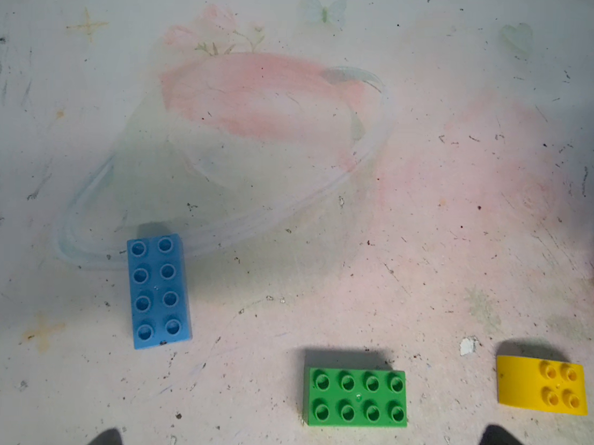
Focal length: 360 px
In three-dimensional space, how far apart are the spot at pixel <73, 208> and the spot at pixel <534, 277>?
(1) 53 cm
(2) 80 cm
(3) 35 cm
(4) 23 cm
3
Checking: how far is the spot at pixel <426, 397> from my camera right now?
(1) 13 cm
(2) 47 cm
(3) 25 cm
3
Quick one: depth of the spot at pixel <163, 294>?
(1) 3 cm
(2) 6 cm
(3) 11 cm
(4) 22 cm
4
